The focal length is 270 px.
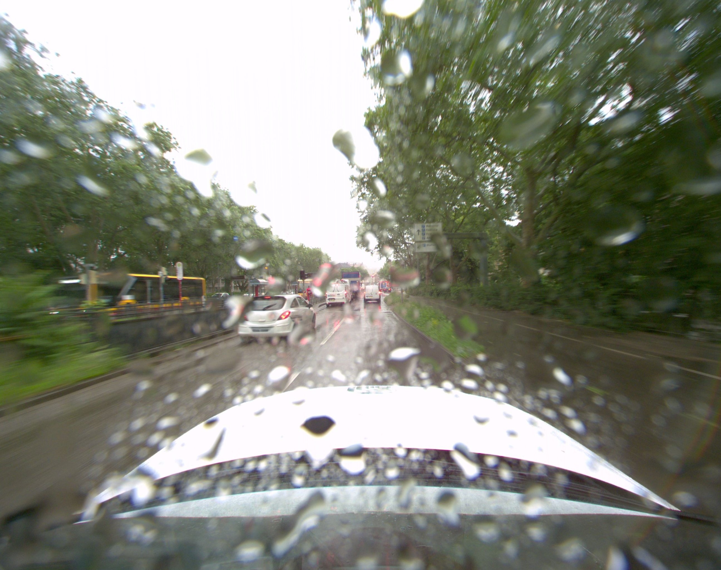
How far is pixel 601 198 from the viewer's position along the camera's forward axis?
640 cm

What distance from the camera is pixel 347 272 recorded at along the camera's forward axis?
39416 mm

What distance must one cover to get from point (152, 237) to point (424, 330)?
137 feet

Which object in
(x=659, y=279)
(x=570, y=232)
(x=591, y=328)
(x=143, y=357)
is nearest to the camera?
(x=143, y=357)

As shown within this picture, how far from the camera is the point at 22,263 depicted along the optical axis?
25.4 meters

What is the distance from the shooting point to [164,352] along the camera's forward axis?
21.9ft

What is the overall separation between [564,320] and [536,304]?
2.02m

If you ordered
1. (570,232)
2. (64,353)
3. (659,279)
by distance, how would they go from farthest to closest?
(570,232), (659,279), (64,353)

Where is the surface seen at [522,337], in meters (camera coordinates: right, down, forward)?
(4.23, 1.43, 7.26)

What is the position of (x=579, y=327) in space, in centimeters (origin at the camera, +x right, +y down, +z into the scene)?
(656, 133, 825)

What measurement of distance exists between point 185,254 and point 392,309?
1356 inches

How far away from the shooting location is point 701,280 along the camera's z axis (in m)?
5.71

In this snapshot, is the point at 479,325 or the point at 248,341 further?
the point at 479,325

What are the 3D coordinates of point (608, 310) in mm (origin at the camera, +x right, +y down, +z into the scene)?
(7201, 781, 7986)

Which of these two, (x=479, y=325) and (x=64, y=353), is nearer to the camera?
(x=64, y=353)

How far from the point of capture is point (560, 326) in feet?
28.1

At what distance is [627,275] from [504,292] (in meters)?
6.39

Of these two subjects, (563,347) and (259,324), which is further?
(259,324)

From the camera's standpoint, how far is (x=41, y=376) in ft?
15.8

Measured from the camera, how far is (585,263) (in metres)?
8.88

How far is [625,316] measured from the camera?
23.9 ft

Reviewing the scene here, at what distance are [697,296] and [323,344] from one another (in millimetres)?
8752

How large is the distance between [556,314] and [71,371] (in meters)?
13.6
